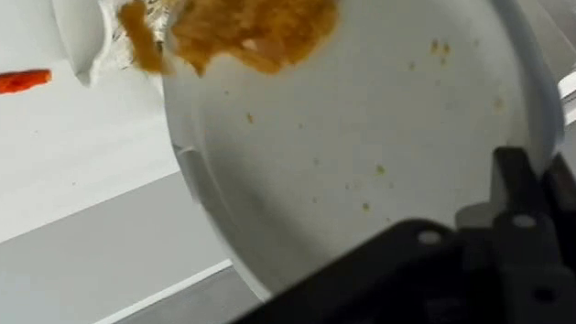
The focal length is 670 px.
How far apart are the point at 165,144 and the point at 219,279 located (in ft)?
0.455

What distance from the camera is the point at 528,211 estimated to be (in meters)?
0.125

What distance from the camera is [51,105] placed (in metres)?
0.469

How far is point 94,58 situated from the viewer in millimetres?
367

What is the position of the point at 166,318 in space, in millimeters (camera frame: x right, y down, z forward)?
(-104, 138, 628)

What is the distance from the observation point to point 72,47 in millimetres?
381

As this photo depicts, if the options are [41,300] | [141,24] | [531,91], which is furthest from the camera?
[41,300]

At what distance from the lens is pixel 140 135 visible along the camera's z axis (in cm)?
56.1

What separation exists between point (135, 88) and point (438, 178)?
1.160 ft

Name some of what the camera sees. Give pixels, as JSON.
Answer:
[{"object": "plate", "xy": [396, 113]}]

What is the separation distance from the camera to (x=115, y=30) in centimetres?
34.4

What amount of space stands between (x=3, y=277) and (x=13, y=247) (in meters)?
0.025

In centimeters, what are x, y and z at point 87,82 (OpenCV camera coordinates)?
(-10.8, -4.4, 39.1)

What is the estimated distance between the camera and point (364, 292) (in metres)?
0.105

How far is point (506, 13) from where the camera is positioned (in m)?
0.151

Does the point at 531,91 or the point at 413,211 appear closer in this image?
the point at 531,91

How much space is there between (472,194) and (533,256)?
0.064 meters

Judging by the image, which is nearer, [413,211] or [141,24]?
[413,211]
